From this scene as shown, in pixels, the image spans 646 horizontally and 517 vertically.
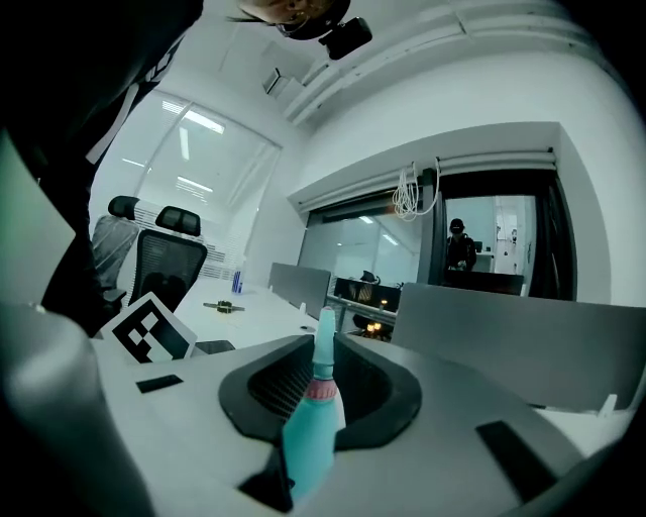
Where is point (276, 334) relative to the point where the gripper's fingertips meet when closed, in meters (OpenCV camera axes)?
(-0.154, 0.195, 0.364)

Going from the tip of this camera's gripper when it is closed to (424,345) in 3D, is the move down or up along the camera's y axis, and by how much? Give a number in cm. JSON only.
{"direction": "down", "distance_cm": 17.5}

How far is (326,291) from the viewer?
697 millimetres

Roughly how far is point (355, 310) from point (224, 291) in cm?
112.4

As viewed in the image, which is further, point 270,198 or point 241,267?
point 270,198

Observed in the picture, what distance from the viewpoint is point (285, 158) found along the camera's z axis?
1.57 metres

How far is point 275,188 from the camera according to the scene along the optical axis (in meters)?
1.56

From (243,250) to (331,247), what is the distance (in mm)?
918

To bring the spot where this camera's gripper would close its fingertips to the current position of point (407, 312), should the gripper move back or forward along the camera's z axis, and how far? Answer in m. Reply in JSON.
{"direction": "forward", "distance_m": 0.290}

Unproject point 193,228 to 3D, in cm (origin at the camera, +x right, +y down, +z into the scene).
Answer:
(-98.8, -24.2, 93.7)

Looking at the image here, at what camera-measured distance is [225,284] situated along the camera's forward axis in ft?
3.42

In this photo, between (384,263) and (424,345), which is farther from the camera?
(384,263)

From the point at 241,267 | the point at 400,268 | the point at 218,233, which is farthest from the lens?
the point at 218,233

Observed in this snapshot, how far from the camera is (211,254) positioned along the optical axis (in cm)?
127.0

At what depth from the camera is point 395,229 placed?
1194 millimetres

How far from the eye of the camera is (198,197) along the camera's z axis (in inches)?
44.95

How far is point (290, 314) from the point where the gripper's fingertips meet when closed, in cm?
68.2

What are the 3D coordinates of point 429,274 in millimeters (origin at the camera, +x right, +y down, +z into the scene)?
(535, 68, 686)

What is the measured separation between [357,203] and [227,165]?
140.4 cm

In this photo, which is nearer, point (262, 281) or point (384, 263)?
point (384, 263)

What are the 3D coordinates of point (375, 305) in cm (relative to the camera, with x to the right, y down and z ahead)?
(46.4, 40.0, 129.9)

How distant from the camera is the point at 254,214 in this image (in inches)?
58.40

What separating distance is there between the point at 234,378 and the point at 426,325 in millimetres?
448

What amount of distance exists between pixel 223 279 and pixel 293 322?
3.696ft

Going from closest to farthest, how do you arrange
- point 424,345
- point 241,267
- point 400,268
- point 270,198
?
point 424,345 → point 241,267 → point 400,268 → point 270,198

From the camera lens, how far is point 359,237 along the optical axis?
143.7cm

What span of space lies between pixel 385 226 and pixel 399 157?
607mm
